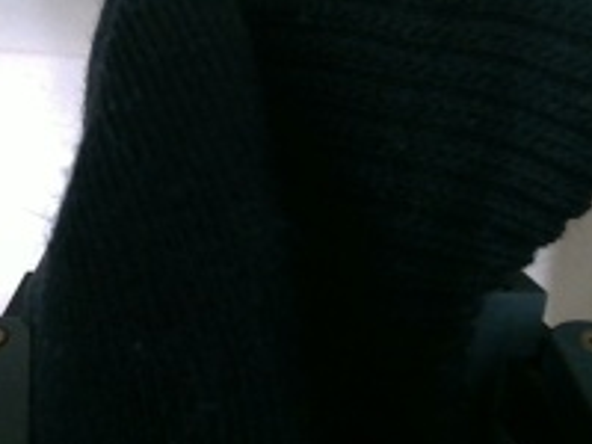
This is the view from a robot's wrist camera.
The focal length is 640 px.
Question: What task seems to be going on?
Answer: The gripper seems to be handling a piece of clothing or fabric.

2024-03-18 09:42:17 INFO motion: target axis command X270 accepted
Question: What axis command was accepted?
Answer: X270

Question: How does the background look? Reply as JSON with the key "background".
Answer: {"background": "pale and plain, bright white at the left"}

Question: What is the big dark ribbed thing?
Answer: A knitted fabric item

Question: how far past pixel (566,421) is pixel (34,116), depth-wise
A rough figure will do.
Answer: 14 cm

